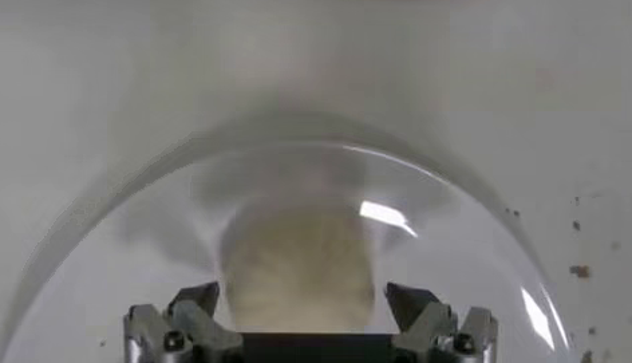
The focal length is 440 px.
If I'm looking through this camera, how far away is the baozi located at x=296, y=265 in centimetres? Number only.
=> 24.3
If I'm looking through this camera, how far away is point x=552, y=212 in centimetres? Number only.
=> 29.4
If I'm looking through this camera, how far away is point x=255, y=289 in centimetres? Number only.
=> 23.8
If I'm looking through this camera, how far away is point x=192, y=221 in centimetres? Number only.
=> 22.4
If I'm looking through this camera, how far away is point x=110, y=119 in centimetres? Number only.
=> 23.6
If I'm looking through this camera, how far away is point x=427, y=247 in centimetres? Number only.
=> 25.6
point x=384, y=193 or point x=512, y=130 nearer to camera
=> point x=384, y=193
